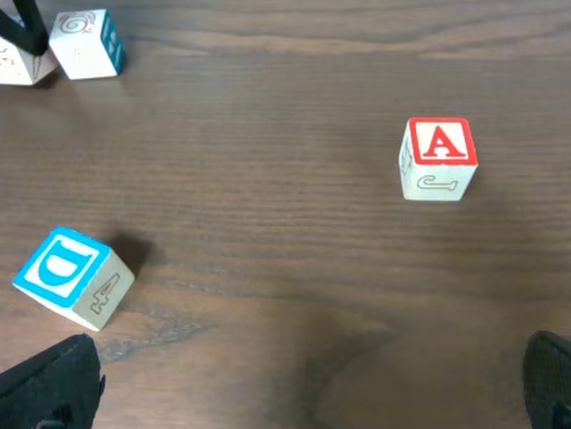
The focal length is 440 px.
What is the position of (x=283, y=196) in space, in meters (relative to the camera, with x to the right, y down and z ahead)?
(-0.001, -0.010, 0.228)

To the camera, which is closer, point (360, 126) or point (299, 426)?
point (299, 426)

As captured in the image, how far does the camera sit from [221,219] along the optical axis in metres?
0.224

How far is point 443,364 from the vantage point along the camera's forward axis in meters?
0.181

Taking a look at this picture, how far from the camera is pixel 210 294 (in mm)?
203

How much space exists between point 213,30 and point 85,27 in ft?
0.269

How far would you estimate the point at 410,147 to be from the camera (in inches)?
8.21

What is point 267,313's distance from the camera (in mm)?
197

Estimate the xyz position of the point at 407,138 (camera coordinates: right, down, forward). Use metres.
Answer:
(0.061, -0.038, 0.214)

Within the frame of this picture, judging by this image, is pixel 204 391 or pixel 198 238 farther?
pixel 198 238

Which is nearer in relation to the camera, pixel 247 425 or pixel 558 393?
pixel 558 393

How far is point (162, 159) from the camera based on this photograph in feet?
0.805

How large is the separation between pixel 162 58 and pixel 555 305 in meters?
0.267

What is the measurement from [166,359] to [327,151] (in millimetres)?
133

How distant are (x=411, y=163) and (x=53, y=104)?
217 mm

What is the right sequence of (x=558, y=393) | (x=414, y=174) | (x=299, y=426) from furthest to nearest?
(x=414, y=174) > (x=299, y=426) > (x=558, y=393)

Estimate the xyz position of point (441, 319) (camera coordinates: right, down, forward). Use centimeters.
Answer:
(6.9, 4.6, 19.1)

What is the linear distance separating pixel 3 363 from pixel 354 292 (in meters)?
0.156

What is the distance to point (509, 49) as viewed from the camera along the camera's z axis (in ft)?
0.910

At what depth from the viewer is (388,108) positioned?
10.08 inches

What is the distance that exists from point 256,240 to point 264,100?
0.095m

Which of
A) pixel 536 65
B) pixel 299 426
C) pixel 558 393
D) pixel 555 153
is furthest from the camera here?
pixel 536 65

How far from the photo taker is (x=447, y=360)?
7.16 inches
